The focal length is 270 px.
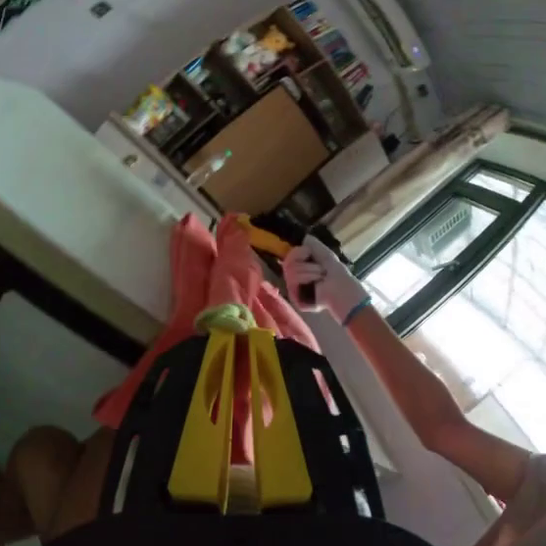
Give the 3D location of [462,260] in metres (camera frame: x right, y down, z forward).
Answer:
(1.092, -0.120, 1.402)

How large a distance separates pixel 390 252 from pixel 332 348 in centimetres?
99.3

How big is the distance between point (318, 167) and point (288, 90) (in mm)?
479

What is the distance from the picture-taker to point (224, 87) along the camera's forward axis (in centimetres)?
140.5

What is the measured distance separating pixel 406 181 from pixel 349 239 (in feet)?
1.586

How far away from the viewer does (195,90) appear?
1.301m

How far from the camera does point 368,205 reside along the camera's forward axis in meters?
1.466

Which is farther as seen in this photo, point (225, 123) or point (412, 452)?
point (225, 123)

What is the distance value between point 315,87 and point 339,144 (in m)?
0.382

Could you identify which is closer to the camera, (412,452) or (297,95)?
(412,452)

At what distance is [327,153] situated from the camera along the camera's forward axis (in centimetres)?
162.0

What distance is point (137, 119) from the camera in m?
1.173

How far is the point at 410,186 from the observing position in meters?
1.379

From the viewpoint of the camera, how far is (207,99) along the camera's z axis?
1.308 metres

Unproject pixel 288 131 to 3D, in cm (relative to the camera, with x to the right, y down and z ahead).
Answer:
(9.5, -79.9, 147.7)

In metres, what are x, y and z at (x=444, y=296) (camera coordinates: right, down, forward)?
(0.945, 0.091, 1.358)

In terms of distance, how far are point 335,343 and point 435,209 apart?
4.343 ft

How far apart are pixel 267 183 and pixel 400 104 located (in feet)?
4.157

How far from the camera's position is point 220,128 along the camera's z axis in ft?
4.500

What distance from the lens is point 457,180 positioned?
5.925ft
